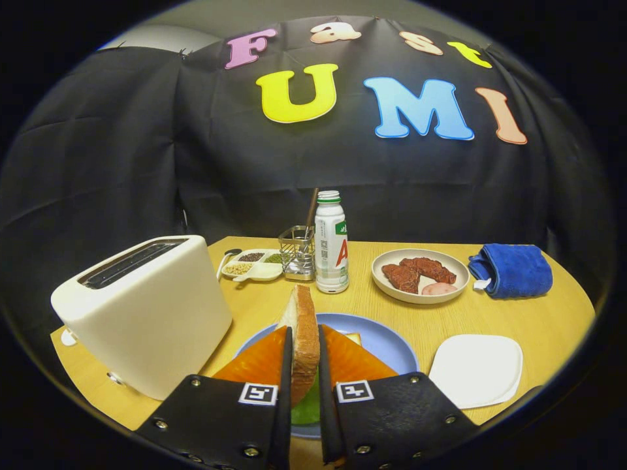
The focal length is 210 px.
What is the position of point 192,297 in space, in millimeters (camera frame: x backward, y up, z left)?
(-204, -83, 138)

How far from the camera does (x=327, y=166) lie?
2.127 feet

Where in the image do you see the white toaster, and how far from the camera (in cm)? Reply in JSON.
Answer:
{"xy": [151, 313], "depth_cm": 13.6}

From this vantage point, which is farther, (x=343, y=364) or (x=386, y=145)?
(x=386, y=145)

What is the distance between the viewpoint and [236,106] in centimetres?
63.5

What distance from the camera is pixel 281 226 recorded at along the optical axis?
2.446 feet

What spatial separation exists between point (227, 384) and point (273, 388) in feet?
0.062

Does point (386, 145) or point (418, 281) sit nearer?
point (418, 281)

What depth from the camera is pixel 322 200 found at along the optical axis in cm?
34.8

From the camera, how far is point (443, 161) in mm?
539

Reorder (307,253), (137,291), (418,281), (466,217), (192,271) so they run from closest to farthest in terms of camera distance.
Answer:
(137,291) → (192,271) → (418,281) → (307,253) → (466,217)

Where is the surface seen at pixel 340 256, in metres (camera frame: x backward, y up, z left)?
(-0.371, -0.043, -0.048)

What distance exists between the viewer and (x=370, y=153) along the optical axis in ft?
1.984

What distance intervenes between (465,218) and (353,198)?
39.9 centimetres

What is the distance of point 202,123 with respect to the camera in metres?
0.669

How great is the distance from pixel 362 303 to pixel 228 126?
0.814m

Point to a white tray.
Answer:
(478, 369)

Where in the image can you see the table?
(529, 313)

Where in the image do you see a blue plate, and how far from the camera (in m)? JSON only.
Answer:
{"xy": [386, 343], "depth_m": 0.235}

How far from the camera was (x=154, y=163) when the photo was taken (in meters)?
0.634

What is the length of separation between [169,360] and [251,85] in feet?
3.166
